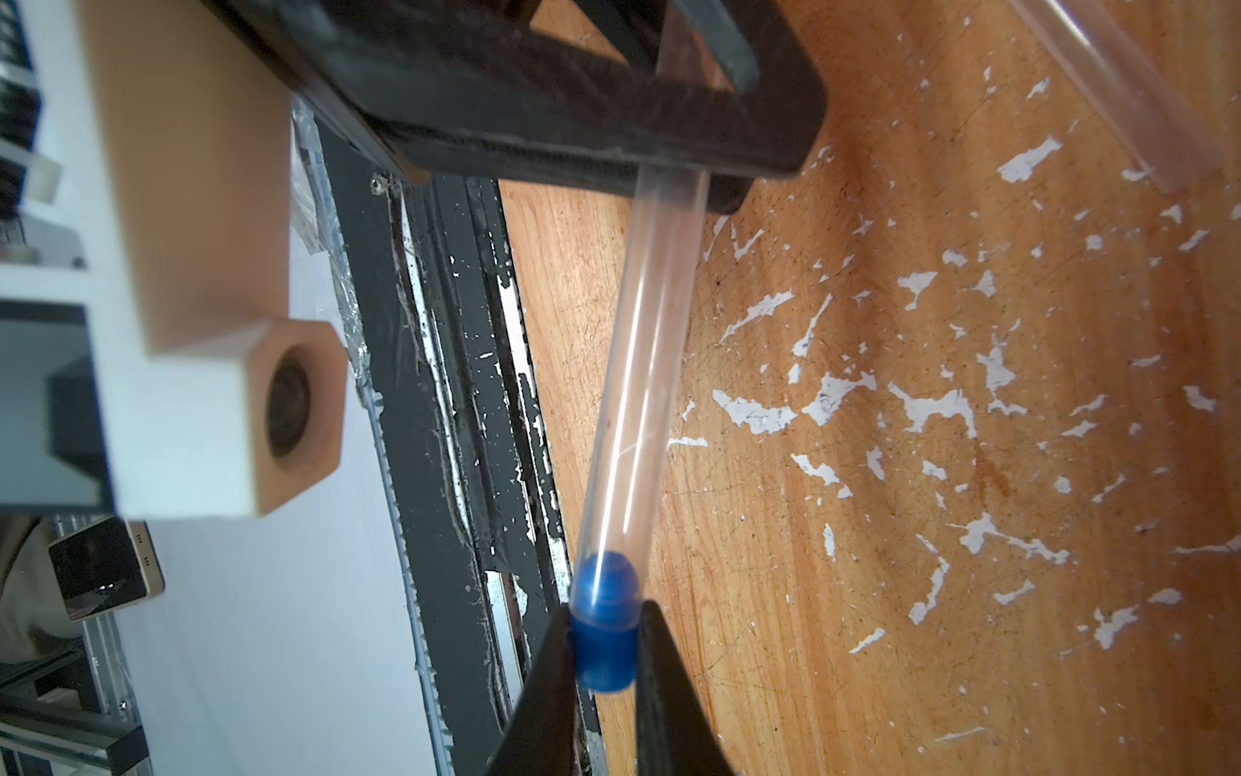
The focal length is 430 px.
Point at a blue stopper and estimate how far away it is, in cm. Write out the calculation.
Location: (605, 628)
Edges: (571, 618), (636, 624)
Size in pixels = √((636 − 571)² + (624 − 618)²) = 65 px
True size ≈ 1.3 cm
Depth = focal length × true size ÷ size in pixels = 430 × 1.3 ÷ 65 = 8.6 cm
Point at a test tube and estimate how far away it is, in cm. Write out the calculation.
Location: (635, 515)
Edges: (599, 423), (668, 433)
Size in pixels = √((668 − 599)² + (433 − 423)²) = 70 px
True size ≈ 1.5 cm
Depth = focal length × true size ÷ size in pixels = 430 × 1.5 ÷ 70 = 9.2 cm
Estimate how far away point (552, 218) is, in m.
0.23
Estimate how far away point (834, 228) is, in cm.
19.2
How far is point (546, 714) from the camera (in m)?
0.07
